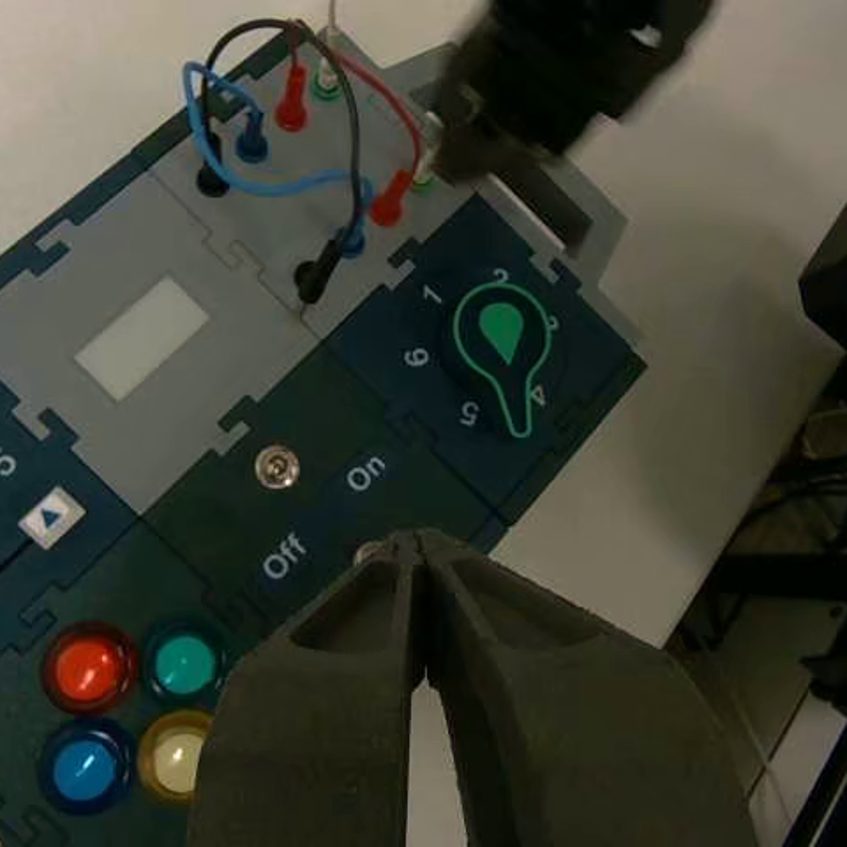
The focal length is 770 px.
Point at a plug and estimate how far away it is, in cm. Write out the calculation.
Location: (290, 113)
Edges: (290, 67), (290, 131)
Apparent size = 131 - 67 = 64 px
Real size ≈ 2.5 cm
Distance = focal length * real size / apparent size = 770 * 2.5 / 64 = 30.1 cm
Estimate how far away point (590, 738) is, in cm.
7.2
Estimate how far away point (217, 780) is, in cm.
6.9
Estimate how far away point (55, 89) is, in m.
0.40
